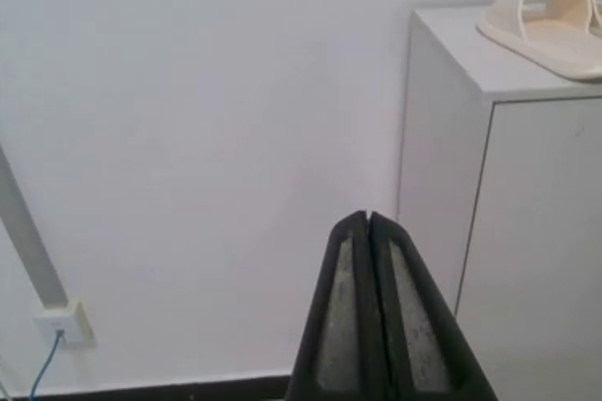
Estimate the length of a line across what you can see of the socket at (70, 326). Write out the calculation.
Actual size ≈ 9.2 cm
Edges: (42, 337), (87, 320)
Size in the image = √((87 - 42)² + (337 - 320)²) = 48 px
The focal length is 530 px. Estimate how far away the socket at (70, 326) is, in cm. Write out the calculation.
Depth = focal length · actual size / size in the image = 530 · 9.2 / 48 = 101.6 cm
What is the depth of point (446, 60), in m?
0.588
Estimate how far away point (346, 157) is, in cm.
85.7
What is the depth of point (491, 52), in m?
0.571
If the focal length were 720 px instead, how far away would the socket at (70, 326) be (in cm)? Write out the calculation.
Depth = focal length · actual size / size in the image = 720 · 9.2 / 48 = 138.0 cm
